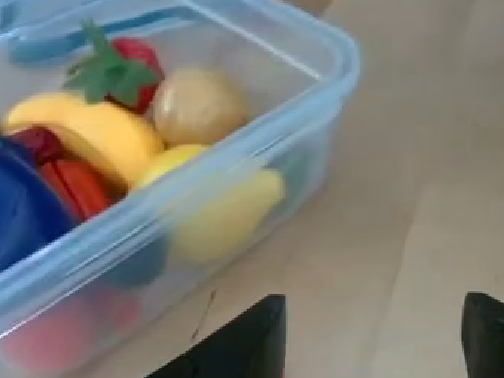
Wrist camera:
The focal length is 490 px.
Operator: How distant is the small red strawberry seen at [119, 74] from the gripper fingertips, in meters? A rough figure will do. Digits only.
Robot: 0.17
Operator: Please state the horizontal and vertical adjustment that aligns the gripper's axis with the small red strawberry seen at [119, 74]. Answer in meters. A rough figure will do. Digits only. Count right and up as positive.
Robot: (-0.10, 0.05)
